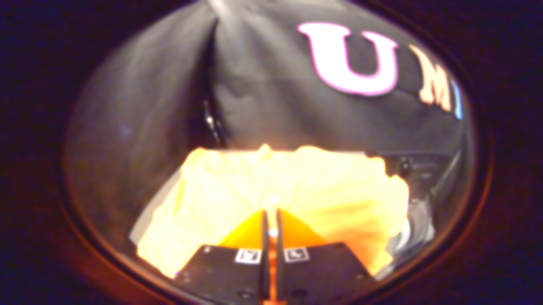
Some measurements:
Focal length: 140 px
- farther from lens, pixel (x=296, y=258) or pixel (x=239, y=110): Pixel (x=239, y=110)
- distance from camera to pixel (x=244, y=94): 47 centimeters
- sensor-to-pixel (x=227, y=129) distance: 61 centimeters
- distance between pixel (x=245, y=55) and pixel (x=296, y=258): 57 centimeters
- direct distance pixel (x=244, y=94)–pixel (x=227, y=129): 21 centimeters
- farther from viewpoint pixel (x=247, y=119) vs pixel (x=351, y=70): Pixel (x=247, y=119)
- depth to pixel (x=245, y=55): 35 centimeters
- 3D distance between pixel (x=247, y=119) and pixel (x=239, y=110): 5 centimeters
